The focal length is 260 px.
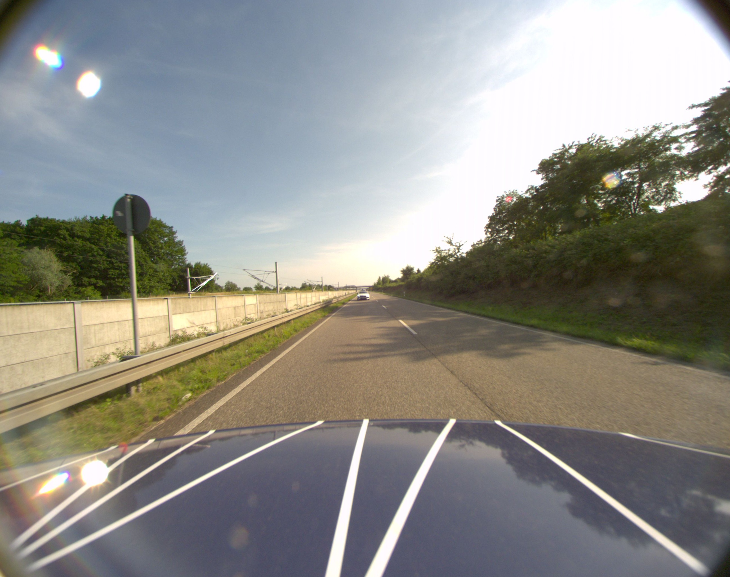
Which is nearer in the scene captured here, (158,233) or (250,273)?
(250,273)

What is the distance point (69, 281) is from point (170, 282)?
87.5ft

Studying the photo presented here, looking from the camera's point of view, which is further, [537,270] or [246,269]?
[246,269]

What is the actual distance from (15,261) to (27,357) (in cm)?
5301

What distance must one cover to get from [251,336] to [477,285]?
22839mm

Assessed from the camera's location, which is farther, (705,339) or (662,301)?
(662,301)

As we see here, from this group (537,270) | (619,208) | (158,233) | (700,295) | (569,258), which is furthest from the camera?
(158,233)

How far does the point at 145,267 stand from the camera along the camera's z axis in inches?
2294

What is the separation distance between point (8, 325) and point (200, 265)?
79.8m

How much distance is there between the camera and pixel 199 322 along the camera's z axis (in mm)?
18555

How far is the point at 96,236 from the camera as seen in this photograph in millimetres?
54784

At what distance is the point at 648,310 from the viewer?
891cm

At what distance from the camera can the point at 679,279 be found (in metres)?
9.73

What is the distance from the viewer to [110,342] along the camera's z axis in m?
12.1

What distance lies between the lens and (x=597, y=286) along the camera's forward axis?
42.4 ft

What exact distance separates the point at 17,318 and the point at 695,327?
2129 centimetres

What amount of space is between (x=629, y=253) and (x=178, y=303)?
24.5 metres

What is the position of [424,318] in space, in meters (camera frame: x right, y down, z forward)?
(3.08, 1.47, 13.74)

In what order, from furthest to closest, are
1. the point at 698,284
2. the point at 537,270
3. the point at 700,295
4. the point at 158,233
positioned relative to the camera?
the point at 158,233
the point at 537,270
the point at 698,284
the point at 700,295

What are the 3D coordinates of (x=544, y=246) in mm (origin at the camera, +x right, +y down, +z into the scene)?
(13192, -3294, 19004)

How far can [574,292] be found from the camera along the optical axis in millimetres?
13811

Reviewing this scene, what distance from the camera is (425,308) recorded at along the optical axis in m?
20.4

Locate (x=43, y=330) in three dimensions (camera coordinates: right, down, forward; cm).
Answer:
(-1213, 148, 964)
